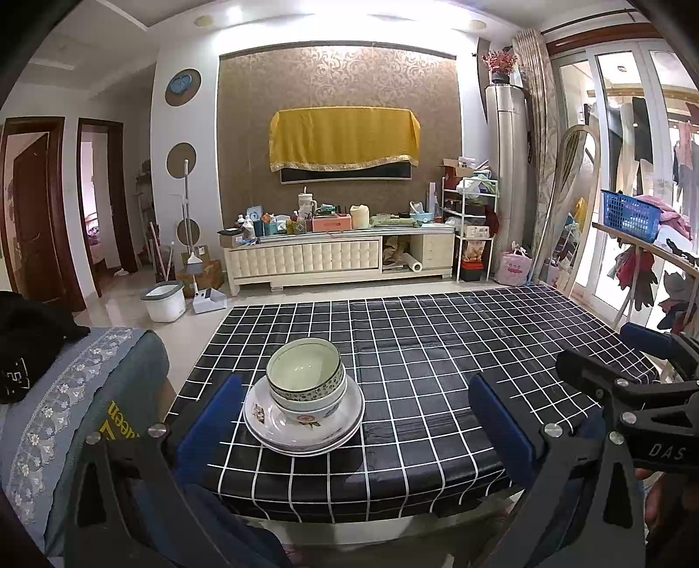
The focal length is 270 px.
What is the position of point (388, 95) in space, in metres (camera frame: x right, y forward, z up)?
(0.287, 1.757, 1.634)

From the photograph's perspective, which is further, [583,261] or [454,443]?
[583,261]

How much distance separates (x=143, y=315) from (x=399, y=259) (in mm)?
2097

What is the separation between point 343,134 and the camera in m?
1.796

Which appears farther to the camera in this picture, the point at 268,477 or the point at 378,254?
the point at 378,254

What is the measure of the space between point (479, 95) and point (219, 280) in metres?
2.872

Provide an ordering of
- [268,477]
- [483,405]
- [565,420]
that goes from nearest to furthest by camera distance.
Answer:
[483,405], [268,477], [565,420]

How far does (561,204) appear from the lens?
1735 mm

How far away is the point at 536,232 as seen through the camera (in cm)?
186.2

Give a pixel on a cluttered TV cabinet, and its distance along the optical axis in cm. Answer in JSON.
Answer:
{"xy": [341, 258], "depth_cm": 189.7}

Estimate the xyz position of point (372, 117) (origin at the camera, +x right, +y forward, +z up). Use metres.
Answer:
(0.149, 1.766, 1.377)

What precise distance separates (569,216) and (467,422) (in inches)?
112.52

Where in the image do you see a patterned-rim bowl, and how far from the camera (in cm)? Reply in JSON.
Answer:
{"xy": [305, 366], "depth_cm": 35.5}

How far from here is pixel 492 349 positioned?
0.538 meters

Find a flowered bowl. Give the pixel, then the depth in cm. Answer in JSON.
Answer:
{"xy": [310, 409], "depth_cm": 31.1}

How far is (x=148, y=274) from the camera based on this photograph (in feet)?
8.203

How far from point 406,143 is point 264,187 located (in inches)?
47.03

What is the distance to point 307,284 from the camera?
6.340ft

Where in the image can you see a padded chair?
(88,393)

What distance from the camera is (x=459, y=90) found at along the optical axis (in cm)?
175.9

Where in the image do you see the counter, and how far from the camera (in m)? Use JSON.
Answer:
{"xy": [437, 350], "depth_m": 0.551}

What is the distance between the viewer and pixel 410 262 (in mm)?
2045
